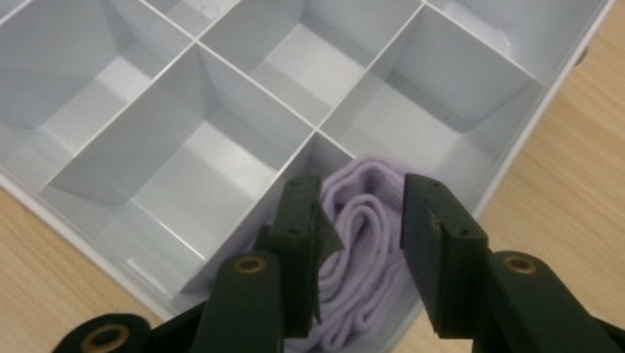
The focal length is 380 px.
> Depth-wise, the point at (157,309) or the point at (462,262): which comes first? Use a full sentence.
Looking at the point at (157,309) and the point at (462,262), what sits nearer the lens is the point at (462,262).
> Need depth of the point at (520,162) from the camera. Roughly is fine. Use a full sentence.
The picture puts the point at (520,162) at a depth of 21 cm.
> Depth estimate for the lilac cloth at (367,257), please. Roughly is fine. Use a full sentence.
Looking through the camera, the lilac cloth at (367,257) is about 12 cm away.
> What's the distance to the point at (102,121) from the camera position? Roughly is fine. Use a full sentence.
The camera depth at the point at (102,121) is 20 cm.
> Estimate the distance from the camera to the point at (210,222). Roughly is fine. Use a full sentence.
Measured from the camera, the point at (210,222) is 19 cm away.
